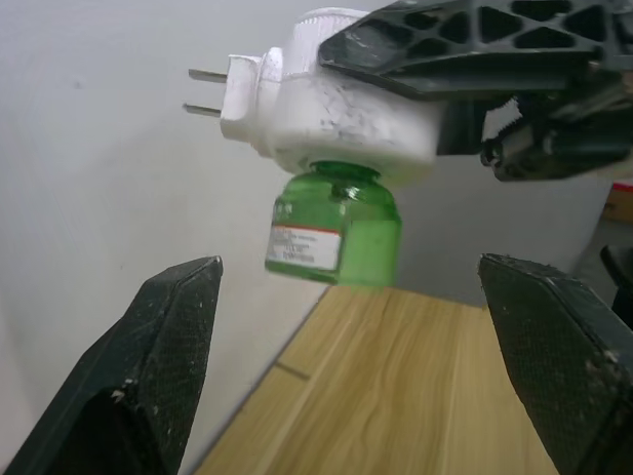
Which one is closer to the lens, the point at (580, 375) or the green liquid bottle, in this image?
point at (580, 375)
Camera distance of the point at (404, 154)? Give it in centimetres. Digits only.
10.6
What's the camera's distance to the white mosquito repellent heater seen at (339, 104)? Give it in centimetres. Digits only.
10.3
